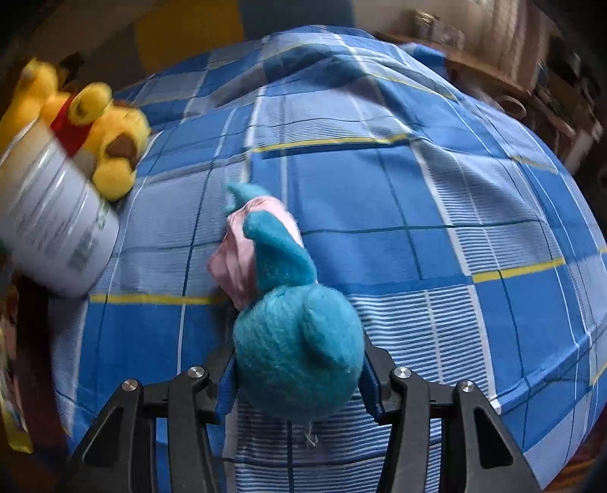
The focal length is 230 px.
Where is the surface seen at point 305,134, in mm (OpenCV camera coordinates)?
(8, -140, 224)

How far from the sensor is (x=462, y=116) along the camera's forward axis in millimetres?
233

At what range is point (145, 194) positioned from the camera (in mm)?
214

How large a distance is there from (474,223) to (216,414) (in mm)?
221

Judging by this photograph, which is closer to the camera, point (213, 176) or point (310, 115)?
point (213, 176)

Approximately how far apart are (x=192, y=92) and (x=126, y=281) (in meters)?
0.471

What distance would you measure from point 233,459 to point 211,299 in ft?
0.359

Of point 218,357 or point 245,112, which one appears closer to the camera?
point 218,357

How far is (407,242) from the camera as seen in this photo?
158mm

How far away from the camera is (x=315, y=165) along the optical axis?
202mm

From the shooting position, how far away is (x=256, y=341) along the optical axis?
8.1 cm

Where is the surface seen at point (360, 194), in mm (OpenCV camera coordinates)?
(51, -58, 182)

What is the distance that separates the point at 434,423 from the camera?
3.98 inches

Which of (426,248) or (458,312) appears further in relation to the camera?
(426,248)

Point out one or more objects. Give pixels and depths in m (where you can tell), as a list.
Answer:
- can (52,224)
- teal plush toy (296,341): 0.076 m

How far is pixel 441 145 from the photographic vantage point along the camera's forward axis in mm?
203

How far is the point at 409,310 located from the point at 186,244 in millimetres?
176

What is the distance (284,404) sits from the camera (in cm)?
7.6
